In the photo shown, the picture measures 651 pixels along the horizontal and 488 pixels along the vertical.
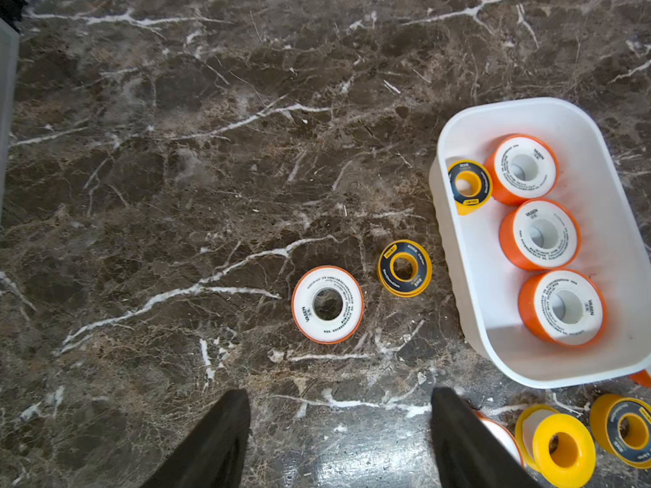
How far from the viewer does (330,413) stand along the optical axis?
0.918 feet

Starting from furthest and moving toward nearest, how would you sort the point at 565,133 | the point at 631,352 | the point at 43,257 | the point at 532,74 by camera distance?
1. the point at 532,74
2. the point at 43,257
3. the point at 565,133
4. the point at 631,352

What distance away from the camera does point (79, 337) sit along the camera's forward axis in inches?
12.01

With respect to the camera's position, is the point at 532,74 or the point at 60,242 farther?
the point at 532,74

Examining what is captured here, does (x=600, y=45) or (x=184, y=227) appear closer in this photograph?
(x=184, y=227)

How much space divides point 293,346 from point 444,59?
0.384 metres

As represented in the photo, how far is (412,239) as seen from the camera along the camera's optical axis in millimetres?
313

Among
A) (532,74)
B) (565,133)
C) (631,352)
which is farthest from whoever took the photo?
(532,74)

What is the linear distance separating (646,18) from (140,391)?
0.763m

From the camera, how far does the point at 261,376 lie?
290mm

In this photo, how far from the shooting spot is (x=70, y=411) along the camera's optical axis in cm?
29.1

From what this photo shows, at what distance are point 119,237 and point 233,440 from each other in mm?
322

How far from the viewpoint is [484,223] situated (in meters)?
0.311

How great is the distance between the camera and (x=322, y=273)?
11.20 inches

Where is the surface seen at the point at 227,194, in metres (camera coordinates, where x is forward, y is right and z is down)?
(0.331, -0.112, -0.053)

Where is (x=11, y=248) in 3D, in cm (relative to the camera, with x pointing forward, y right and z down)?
(32.8, -34.9, 0.4)

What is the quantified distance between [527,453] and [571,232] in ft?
0.687

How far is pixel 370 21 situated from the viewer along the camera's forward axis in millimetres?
375

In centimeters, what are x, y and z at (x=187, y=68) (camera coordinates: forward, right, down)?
(36.9, -17.6, -21.2)

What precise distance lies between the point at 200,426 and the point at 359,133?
12.81 inches

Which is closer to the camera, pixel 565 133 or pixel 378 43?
pixel 565 133

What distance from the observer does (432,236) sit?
0.313 metres

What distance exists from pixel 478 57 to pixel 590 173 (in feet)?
0.648
